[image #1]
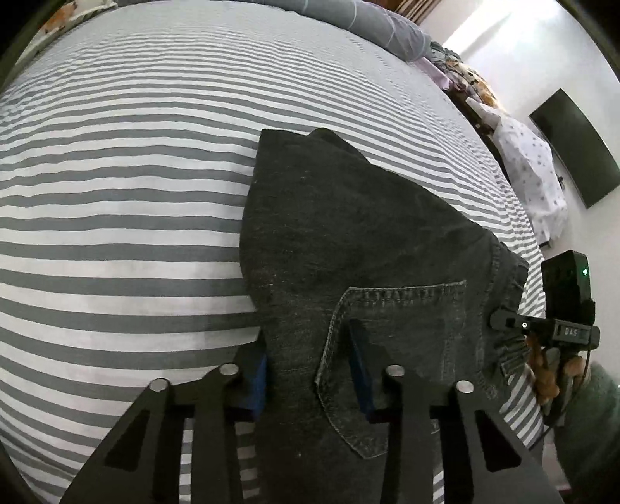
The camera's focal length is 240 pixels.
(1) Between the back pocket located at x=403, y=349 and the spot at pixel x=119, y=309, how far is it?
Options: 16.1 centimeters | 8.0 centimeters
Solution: 16.1 centimeters
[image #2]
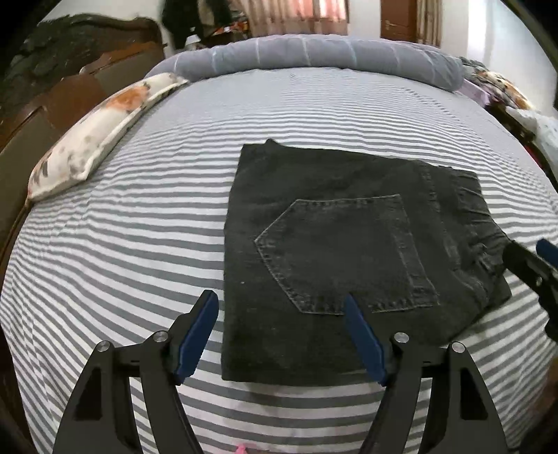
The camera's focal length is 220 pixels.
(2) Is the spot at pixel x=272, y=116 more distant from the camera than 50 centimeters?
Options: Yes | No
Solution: No
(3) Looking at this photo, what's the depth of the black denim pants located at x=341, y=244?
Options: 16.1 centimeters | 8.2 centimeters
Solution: 16.1 centimeters
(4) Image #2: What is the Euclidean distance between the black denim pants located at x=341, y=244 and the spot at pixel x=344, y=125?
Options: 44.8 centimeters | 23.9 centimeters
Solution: 23.9 centimeters
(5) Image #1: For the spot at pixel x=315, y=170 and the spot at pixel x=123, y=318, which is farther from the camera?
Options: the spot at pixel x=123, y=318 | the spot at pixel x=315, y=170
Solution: the spot at pixel x=315, y=170
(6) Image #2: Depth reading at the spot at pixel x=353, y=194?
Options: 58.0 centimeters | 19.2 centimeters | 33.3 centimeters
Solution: 19.2 centimeters
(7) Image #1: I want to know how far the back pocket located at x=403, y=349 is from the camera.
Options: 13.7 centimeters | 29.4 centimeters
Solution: 13.7 centimeters
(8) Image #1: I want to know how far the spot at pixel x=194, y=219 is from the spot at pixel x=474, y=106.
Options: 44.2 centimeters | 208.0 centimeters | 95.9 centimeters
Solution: 208.0 centimeters
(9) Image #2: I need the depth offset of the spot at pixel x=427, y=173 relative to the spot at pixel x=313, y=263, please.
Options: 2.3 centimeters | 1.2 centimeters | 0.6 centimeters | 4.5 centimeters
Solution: 4.5 centimeters
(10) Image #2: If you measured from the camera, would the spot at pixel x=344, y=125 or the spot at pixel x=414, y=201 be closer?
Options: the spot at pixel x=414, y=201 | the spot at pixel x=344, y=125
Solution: the spot at pixel x=414, y=201
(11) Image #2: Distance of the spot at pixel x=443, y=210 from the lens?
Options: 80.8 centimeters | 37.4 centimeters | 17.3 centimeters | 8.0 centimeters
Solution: 17.3 centimeters
